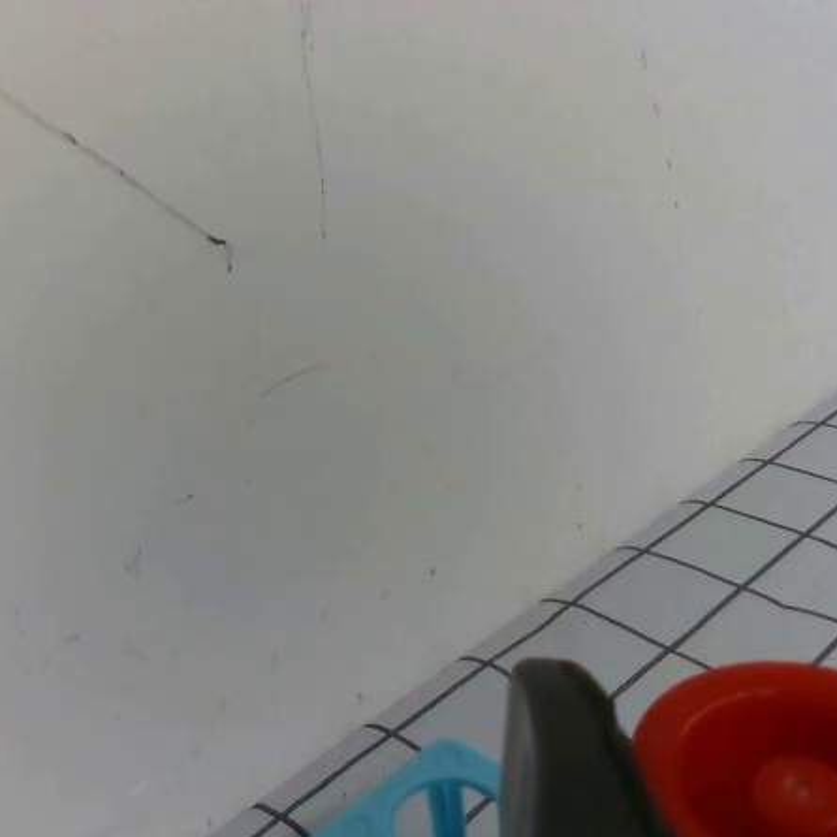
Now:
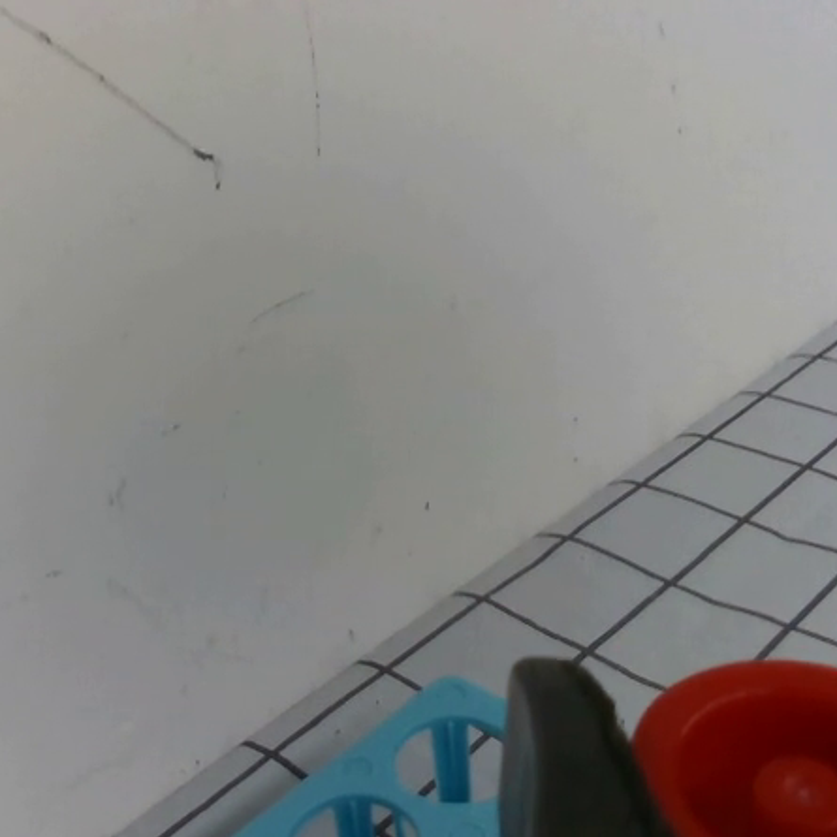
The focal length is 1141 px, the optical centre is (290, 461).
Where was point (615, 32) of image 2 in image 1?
[610, 122]
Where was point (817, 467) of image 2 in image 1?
[815, 534]
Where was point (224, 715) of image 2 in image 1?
[234, 776]
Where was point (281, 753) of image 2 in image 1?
[289, 815]
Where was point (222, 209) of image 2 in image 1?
[234, 292]
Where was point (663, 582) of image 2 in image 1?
[662, 648]
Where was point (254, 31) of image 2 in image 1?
[264, 128]
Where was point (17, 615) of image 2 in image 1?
[36, 677]
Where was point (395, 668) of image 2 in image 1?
[401, 732]
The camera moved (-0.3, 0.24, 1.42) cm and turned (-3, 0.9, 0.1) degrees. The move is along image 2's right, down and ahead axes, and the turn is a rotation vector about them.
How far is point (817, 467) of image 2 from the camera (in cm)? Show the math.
Match in image 1: (815, 534)
Lens distortion: small
Corrected for the turn = (815, 534) rotated by (3, -0.9, -0.1) degrees = (793, 473)
Shift in x = 793 - 817 = -24 px
Pixels from centre = 793 - 290 = 503 px
Depth = (focal length × move right - pixels from centre × move ahead) / shift = (1141 × (-0.3) - 503 × 1.42) / (-24) = (-342.3 - 714.26) / (-24) = -1056.56 / (-24) = 44.0 cm
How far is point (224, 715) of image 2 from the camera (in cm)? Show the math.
Match in image 1: (234, 776)
Lens distortion: small
Corrected for the turn = (234, 776) rotated by (3, -0.9, -0.1) degrees = (217, 713)
Shift in x = 217 - 224 = -7 px, too small to triangulate
Depth by eye ≈ 33.2 cm
